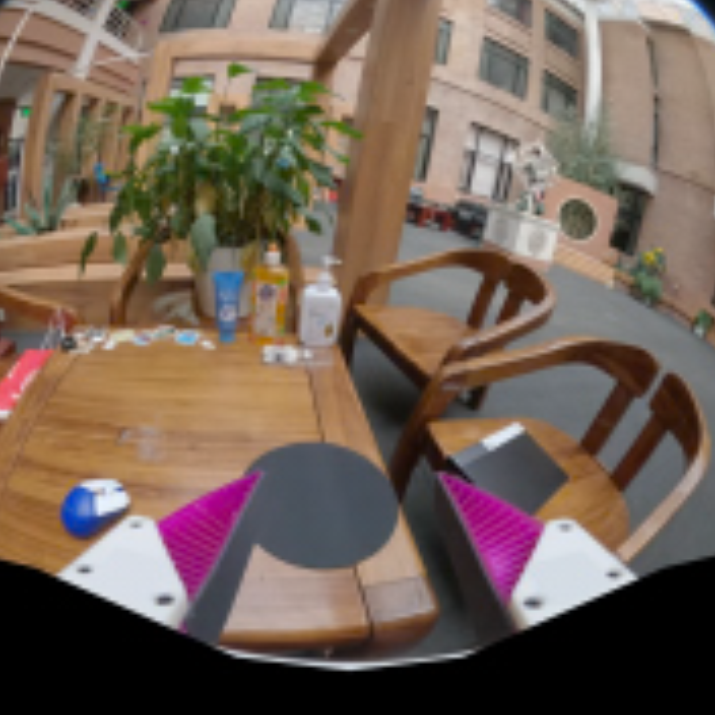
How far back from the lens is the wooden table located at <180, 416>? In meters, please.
The distance from the camera to the wooden table located at <180, 416> is 0.53 m.
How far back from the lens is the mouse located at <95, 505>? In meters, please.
The distance from the camera to the mouse located at <95, 505> is 0.31 m.
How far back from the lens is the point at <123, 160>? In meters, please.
The distance from the camera to the point at <123, 160> is 4.79 m.
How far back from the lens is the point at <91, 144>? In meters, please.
The distance from the camera to the point at <91, 144> is 3.76 m.
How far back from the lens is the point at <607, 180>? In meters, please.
The distance from the camera to the point at <607, 180> is 5.86 m.
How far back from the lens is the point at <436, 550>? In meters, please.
The distance from the camera to the point at <436, 550> is 1.05 m.
